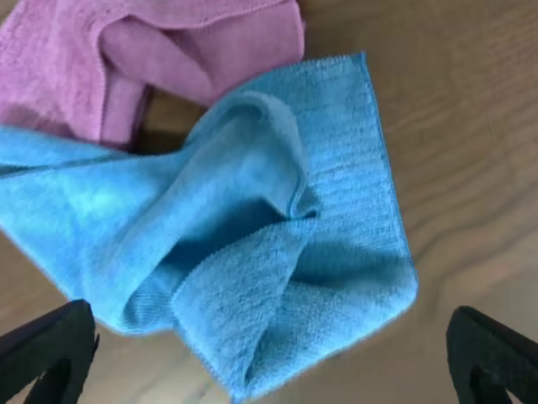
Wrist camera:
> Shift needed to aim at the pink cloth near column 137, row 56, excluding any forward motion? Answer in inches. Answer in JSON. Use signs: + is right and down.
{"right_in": -2.9, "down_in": -2.4}
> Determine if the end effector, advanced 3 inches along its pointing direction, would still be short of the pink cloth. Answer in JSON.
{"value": true}
